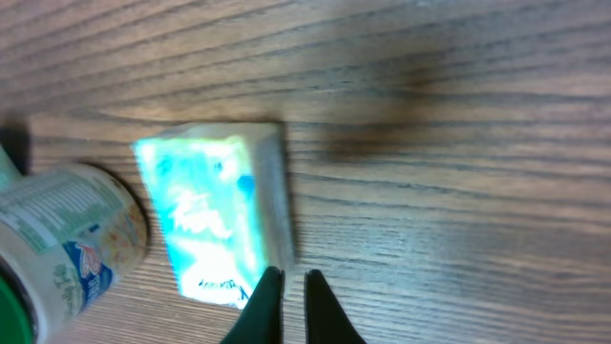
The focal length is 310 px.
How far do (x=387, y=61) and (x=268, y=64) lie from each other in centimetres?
4.4

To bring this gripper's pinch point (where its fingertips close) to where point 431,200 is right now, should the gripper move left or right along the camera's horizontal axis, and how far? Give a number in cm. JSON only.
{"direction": "right", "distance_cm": 5.0}

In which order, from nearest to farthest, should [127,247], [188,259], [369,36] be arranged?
[369,36] < [188,259] < [127,247]

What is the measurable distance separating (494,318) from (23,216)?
0.19 metres

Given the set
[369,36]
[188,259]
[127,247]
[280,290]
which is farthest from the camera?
[127,247]

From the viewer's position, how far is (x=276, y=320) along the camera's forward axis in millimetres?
72

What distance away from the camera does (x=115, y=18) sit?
127 mm

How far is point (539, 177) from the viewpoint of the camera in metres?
0.11

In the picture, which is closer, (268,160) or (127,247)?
(268,160)

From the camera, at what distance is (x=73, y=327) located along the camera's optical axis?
21.9 centimetres

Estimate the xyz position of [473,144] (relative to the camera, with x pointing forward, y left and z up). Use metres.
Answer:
(0.109, -0.060, 0.009)

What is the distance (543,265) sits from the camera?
4.62 inches

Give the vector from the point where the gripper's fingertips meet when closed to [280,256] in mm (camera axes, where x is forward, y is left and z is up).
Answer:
(37, 9, -2)

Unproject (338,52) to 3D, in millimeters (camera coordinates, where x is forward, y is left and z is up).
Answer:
(110, -13, 42)

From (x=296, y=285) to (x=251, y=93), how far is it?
93mm

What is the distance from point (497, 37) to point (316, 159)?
73 millimetres

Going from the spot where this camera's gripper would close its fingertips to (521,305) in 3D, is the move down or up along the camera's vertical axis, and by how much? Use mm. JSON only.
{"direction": "down", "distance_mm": 20}

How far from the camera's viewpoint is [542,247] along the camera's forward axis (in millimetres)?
115

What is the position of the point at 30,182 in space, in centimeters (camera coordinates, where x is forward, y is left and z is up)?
(13.0, 11.6, -0.5)

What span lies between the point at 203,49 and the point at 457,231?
0.405ft

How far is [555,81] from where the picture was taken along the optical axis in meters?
0.10

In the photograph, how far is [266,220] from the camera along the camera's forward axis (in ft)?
0.39

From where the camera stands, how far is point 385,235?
0.13 metres

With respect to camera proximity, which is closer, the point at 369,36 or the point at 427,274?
the point at 369,36

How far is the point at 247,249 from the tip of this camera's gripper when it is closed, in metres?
0.03

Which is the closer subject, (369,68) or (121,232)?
(369,68)

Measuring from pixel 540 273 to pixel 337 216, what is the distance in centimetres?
8.1
